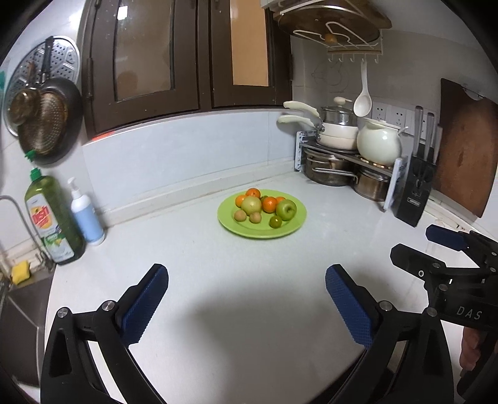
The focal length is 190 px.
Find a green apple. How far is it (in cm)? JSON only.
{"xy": [286, 209], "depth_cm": 44.0}
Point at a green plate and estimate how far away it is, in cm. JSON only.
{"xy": [246, 229], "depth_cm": 42.1}
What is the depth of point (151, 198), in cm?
51.0
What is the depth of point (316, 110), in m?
0.570
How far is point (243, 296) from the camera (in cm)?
29.0
